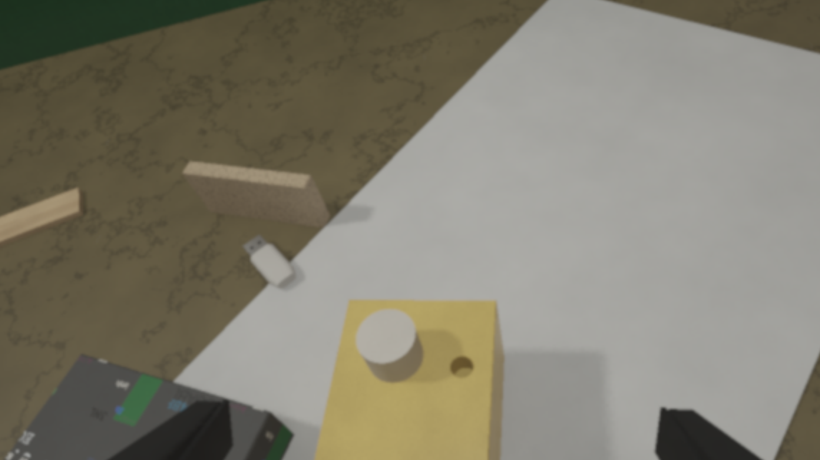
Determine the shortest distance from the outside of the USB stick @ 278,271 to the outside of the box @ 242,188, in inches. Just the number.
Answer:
0.7
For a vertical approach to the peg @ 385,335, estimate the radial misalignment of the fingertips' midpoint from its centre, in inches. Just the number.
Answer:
2.7
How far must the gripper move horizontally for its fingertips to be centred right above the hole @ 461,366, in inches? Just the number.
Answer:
2.1
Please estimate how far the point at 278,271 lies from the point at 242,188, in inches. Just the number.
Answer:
2.3
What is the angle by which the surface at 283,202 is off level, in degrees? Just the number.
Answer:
90
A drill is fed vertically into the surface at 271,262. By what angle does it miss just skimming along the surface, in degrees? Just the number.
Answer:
90
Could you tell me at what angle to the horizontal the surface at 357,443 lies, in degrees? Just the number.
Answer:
0
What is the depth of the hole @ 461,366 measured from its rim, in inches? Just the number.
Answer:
0.4
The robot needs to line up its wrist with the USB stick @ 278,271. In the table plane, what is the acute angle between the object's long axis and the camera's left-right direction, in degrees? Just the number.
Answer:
51
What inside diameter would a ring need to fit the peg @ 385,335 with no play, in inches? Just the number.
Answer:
0.9
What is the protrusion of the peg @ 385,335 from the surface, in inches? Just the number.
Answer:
0.7
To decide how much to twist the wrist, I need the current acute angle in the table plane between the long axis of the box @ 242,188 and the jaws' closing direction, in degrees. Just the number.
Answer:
15
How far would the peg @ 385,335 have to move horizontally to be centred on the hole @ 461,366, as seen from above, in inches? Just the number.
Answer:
1.1
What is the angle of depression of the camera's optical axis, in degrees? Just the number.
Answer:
50
